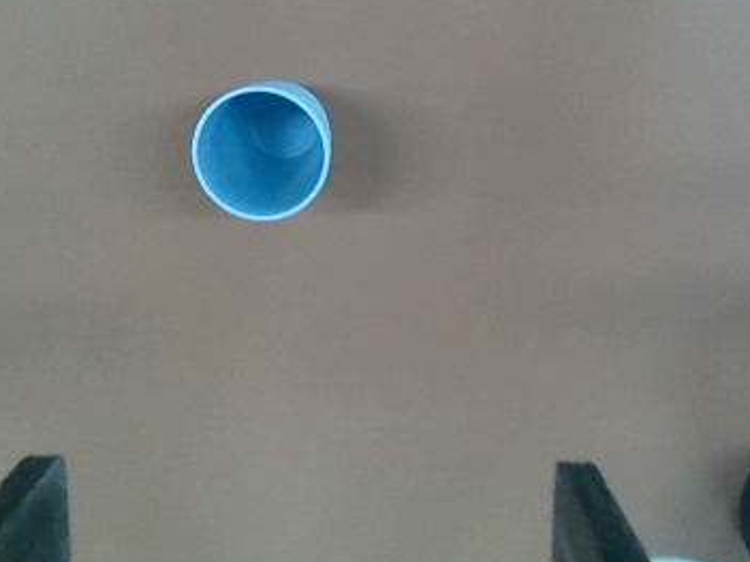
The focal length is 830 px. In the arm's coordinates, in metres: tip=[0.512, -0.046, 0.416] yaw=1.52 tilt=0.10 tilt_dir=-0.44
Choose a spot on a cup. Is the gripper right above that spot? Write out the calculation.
Cup: pixel (261, 139)
Where the gripper would land: (375, 138)
Gap right in the picture ≈ -0.079 m
Gap up in the picture ≈ 0.000 m
Picture right, in the arm's axes = (cos(yaw), sin(yaw)) = (cos(1.52), sin(1.52)) = (0.051, 0.999)
Picture up, in the arm's axes = (-sin(yaw), cos(yaw)) = (-0.999, 0.051)
Move = gap right × picture right + gap up × picture up = -0.079 × (0.051, 0.999) + 0.000 × (-0.999, 0.051) = (-0.004, -0.079) m
Target = tip + move = (0.512, -0.046) + (-0.004, -0.079) = (0.508, -0.125) m
Distance to move = √((-0.004)² + (-0.079)²) = 0.079 m
Lined up (within 0.02 m)? 0.079 ≥ 0.02, so no
